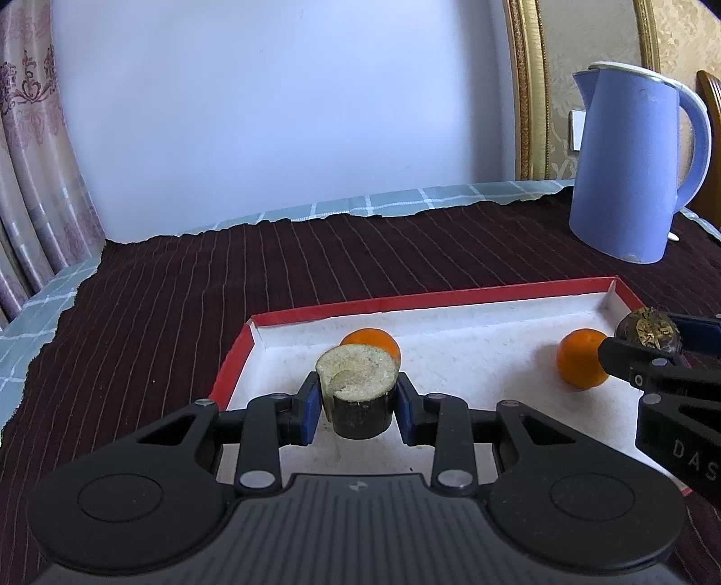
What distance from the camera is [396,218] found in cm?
45.0

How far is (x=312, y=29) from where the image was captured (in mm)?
558

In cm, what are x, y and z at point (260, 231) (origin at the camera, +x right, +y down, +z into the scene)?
(-14.4, -10.1, 48.1)

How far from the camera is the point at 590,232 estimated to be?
13.35 inches

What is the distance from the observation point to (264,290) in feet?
1.151

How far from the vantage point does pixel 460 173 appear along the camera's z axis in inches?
29.29

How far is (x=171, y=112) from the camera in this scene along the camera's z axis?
2.197 feet

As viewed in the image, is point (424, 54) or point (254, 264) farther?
point (424, 54)

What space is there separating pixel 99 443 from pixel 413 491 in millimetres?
281

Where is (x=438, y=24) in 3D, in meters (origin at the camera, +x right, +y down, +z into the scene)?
(0.174, -0.594, 0.532)

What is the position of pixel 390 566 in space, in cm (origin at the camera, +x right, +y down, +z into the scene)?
(0.5, 4.0, 3.9)

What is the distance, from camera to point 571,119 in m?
0.534

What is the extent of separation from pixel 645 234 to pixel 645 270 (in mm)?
42

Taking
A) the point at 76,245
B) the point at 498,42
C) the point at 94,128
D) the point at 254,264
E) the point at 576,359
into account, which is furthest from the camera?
the point at 76,245

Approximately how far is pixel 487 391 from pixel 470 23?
750 mm

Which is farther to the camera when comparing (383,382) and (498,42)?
(498,42)

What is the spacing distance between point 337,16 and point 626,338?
2.537ft

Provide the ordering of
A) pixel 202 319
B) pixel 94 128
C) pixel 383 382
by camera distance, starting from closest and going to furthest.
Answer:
pixel 383 382 → pixel 202 319 → pixel 94 128

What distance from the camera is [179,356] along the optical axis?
0.281m

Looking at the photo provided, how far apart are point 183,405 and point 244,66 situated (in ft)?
2.422

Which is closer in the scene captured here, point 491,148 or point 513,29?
point 513,29

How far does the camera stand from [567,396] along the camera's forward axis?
19.1 cm

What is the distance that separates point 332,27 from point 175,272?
1.982 ft
